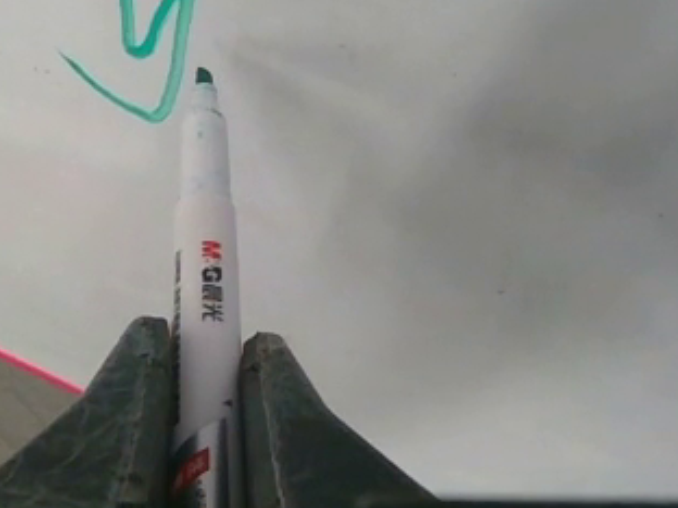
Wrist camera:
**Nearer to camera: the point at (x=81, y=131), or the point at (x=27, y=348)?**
The point at (x=81, y=131)

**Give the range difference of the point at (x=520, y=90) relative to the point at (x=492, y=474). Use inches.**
-4.2 inches

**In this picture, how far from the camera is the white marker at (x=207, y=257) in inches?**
5.5 inches

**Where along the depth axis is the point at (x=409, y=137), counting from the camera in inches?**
7.4 inches

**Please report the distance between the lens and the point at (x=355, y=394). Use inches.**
10.7 inches

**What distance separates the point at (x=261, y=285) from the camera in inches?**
9.7 inches

